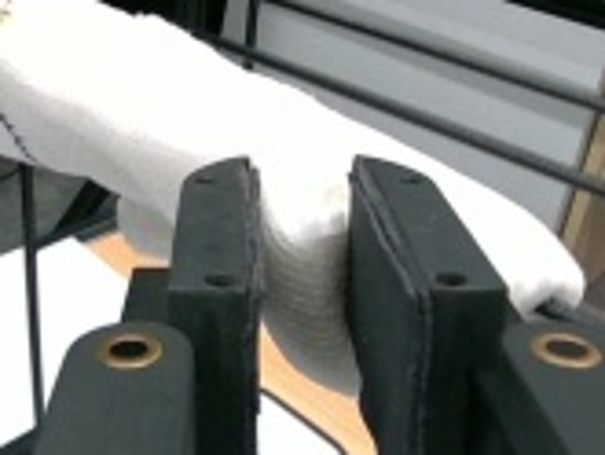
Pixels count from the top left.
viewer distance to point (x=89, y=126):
14.3 cm
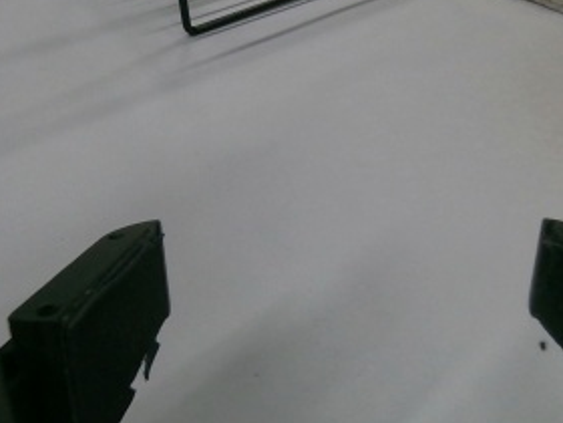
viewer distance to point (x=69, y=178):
17.5 cm
